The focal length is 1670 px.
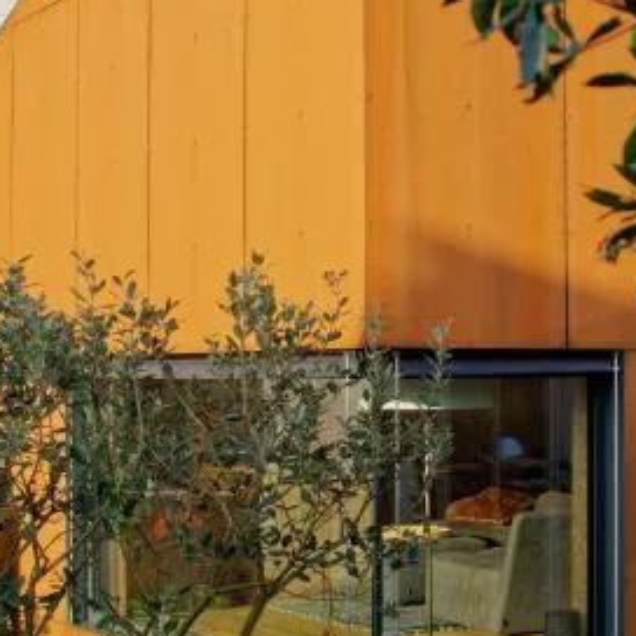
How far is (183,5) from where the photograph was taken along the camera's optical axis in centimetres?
908

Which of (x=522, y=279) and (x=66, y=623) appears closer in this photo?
(x=522, y=279)

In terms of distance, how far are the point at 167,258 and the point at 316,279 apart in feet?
5.53

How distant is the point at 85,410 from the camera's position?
455cm

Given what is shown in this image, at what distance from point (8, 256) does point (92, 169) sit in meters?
1.57

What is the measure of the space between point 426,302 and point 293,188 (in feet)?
3.10

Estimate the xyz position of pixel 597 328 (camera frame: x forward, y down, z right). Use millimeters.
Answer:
(8075, 51, 1357)

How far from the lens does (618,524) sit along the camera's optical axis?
8.10 meters

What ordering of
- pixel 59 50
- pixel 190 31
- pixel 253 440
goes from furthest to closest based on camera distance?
1. pixel 59 50
2. pixel 190 31
3. pixel 253 440

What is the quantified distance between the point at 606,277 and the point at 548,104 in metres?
0.90

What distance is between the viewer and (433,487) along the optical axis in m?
7.67

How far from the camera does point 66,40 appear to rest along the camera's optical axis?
10.5 meters

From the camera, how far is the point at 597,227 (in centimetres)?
811

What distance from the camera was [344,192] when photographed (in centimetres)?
757

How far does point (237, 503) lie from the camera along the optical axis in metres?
4.99

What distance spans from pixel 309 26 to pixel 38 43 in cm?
357

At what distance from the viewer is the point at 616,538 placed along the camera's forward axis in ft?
26.6

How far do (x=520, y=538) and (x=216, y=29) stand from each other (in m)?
3.06

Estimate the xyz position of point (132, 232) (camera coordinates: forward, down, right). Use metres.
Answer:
(9.59, -0.49, -1.06)

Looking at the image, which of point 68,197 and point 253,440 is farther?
point 68,197

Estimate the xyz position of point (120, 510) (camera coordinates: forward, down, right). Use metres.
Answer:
(4.39, 0.51, -0.52)

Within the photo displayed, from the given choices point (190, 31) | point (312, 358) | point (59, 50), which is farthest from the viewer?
point (59, 50)
